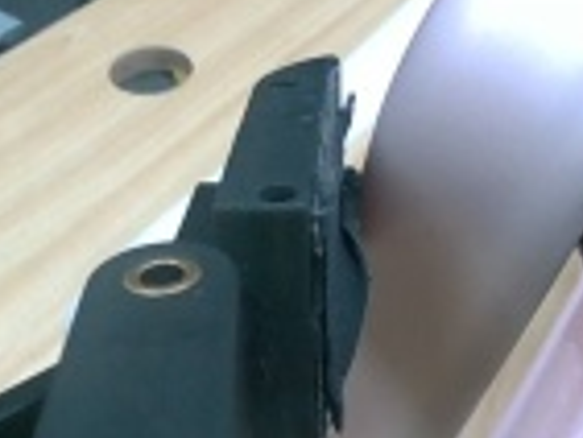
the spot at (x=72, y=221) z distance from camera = 46.5 cm
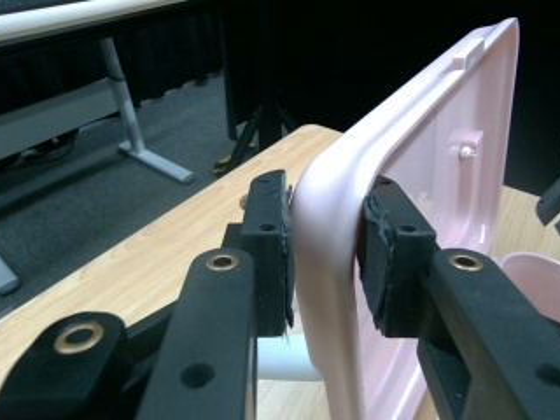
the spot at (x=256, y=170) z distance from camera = 60.4 cm
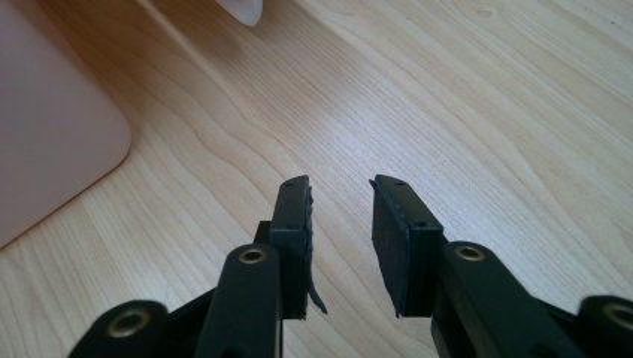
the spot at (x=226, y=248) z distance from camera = 15.9 cm
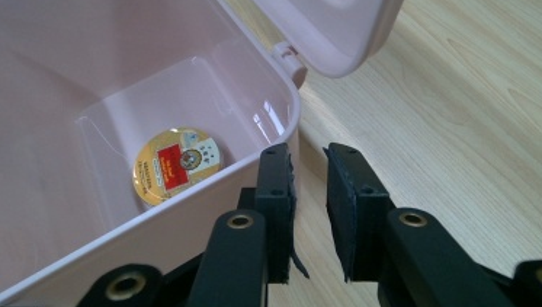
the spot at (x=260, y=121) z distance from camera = 27.6 cm
